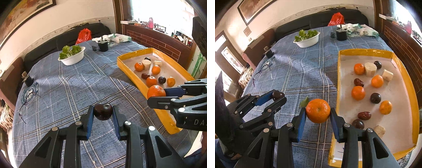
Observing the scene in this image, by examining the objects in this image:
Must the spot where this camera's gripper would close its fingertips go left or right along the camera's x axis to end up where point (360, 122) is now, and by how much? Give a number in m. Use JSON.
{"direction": "right", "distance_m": 0.086}

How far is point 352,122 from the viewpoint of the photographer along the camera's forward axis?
0.519 ft

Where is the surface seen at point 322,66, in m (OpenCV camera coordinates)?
(0.020, -0.084, 0.282)

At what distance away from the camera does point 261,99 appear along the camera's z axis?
136mm

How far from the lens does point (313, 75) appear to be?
0.27 metres

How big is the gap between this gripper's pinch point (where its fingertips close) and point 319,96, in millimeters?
95

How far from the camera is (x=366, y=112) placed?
0.14 m

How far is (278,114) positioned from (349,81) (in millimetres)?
244

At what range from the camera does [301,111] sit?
110 mm

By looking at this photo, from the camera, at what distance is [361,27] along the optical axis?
1.114ft

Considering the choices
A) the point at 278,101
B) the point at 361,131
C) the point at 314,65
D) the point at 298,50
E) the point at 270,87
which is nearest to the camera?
the point at 361,131

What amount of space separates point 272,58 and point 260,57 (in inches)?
45.09

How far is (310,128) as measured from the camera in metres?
0.18

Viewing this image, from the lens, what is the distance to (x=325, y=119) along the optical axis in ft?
0.36

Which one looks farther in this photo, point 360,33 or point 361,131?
point 360,33

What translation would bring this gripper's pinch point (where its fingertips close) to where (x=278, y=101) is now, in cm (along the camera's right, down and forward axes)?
(-7.5, -1.4, 0.9)

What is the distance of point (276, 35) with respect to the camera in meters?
1.31

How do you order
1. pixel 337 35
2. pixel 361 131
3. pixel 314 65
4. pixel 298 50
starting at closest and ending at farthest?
1. pixel 361 131
2. pixel 314 65
3. pixel 337 35
4. pixel 298 50

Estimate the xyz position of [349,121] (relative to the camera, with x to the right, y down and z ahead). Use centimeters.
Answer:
(7.5, 7.4, 16.2)

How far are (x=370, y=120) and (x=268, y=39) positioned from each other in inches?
77.35

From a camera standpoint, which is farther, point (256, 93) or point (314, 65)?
point (256, 93)

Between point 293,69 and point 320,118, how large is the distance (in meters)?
0.27

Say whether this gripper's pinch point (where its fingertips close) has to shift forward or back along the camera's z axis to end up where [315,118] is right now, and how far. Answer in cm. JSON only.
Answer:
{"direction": "back", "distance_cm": 2.1}

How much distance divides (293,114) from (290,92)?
0.08 m

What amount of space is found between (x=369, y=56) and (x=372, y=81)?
119mm

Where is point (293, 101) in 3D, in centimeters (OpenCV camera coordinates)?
(-7.2, 3.9, 23.7)

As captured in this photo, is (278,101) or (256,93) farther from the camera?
(256,93)
